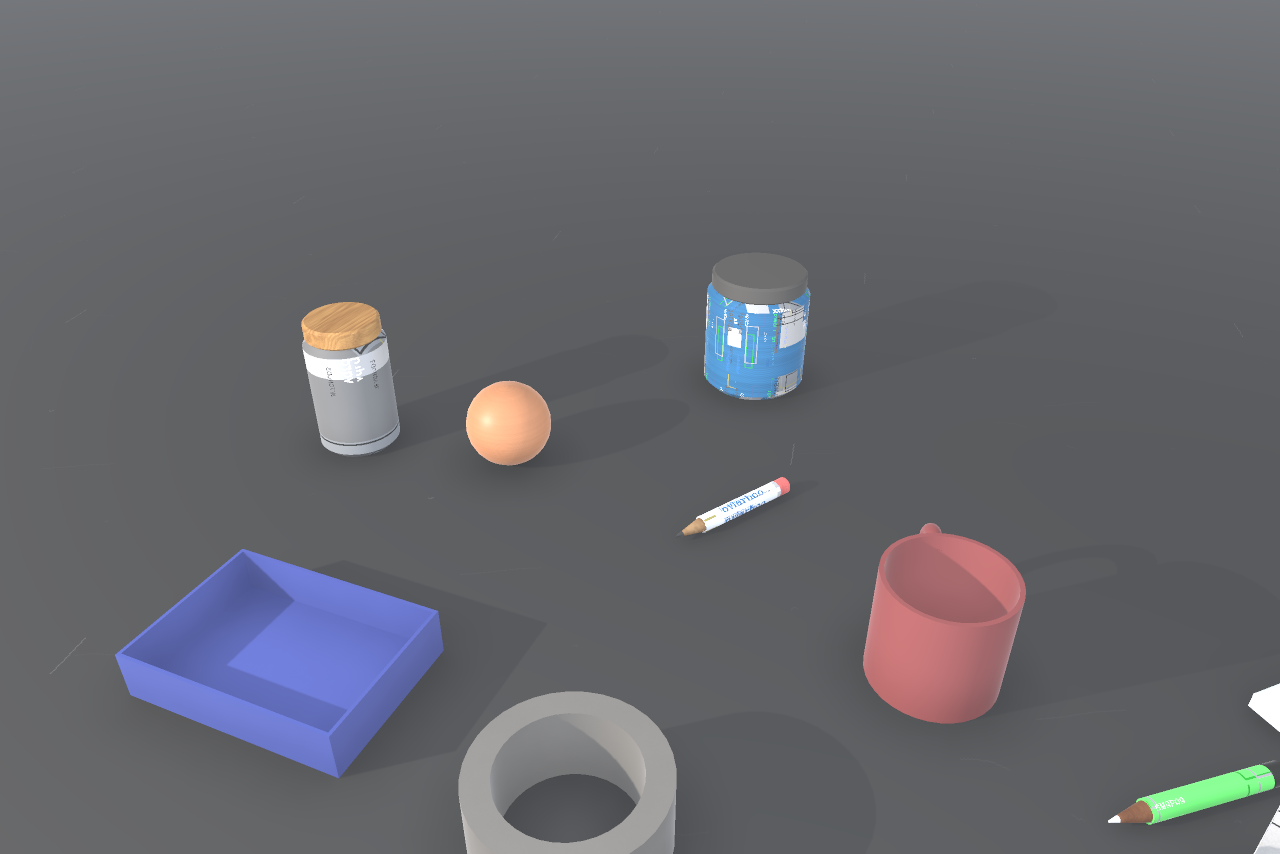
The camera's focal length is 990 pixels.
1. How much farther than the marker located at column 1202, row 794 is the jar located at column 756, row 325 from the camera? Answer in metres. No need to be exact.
~0.32 meters
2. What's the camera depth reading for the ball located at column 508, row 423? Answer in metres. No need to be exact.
~0.75 meters
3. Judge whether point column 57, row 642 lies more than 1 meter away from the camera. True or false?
false
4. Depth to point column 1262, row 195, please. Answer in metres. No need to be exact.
~1.34 meters
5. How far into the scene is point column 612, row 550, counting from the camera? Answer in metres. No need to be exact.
~0.70 meters
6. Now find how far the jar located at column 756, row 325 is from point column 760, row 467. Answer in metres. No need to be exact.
~0.13 meters
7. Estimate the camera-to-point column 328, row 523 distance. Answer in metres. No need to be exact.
~0.73 meters
